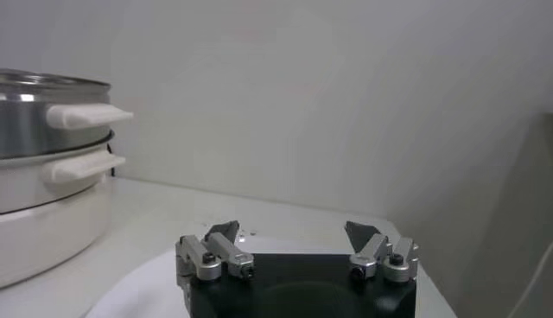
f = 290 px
Operator: How far away does the point at (13,72) sit from the point where this was shot (inches)?
Robot: 17.8
Operator: Estimate the camera's range to the point at (494,168). (Unit: inches)
Robot: 22.5
Operator: What's the depth to the point at (92,265) (inches)?
Robot: 13.9
Operator: Would you say the point at (52,268) lies more than 7 inches from where the camera is?
Robot: Yep.
Operator: Distance of the point at (487,232) from the lens (inches)?
Robot: 23.9
